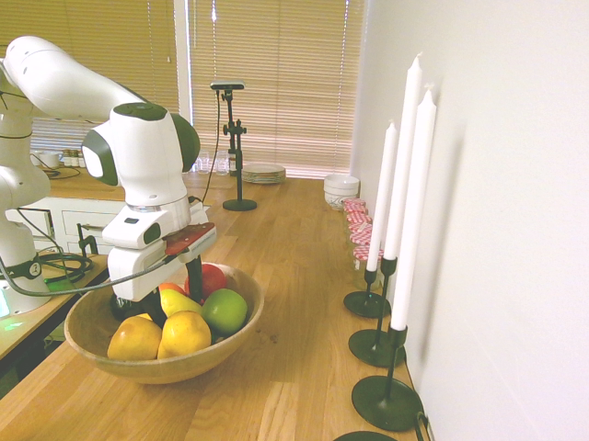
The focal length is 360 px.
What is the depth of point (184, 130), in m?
0.60
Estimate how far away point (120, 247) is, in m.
0.49
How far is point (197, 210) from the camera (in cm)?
60.8
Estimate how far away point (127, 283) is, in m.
0.48
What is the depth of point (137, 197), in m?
0.50
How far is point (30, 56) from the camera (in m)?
0.62
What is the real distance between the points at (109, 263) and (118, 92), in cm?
34.0
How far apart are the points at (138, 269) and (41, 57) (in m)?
0.43
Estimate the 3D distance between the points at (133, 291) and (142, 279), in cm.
2.0
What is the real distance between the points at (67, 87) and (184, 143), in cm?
23.4
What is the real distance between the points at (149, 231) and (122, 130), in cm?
13.5
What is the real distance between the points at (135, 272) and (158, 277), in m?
0.05
